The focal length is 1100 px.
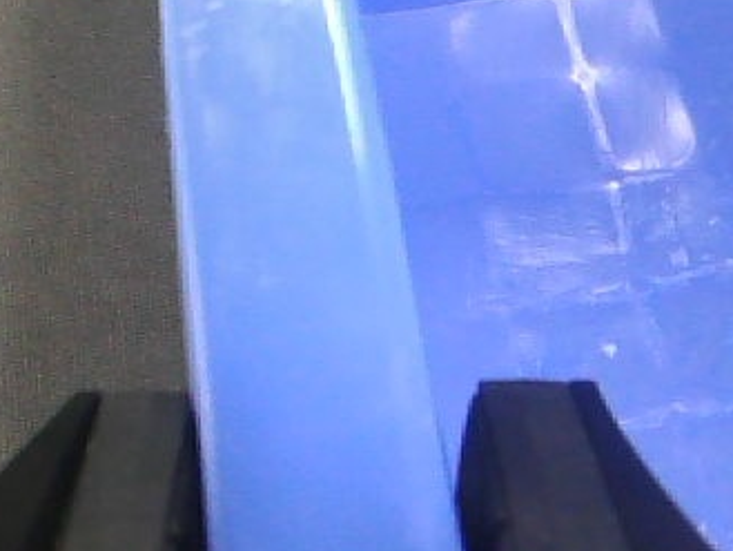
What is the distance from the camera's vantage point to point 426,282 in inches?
11.30

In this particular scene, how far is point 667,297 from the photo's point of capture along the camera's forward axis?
28.9 cm

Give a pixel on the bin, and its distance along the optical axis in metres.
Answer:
(698, 320), 0.287 metres

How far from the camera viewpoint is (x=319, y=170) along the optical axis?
0.376 feet

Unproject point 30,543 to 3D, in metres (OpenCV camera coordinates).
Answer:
(-0.025, 0.020, 0.085)

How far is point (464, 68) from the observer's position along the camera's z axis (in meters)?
0.312

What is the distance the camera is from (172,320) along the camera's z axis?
17.87 inches

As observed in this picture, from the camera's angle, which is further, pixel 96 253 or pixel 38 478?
pixel 96 253

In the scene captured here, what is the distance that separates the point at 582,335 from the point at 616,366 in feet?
0.035

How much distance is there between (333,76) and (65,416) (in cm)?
4.5

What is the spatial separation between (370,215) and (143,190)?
1.241 ft

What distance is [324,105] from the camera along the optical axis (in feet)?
0.386

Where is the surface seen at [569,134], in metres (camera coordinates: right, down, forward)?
(0.056, -0.039, 0.305)

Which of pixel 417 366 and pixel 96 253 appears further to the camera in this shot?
pixel 96 253

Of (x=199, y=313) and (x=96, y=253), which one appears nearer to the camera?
(x=199, y=313)

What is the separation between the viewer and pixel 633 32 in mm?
318

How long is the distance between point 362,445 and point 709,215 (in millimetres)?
219

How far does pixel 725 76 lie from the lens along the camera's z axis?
0.313m
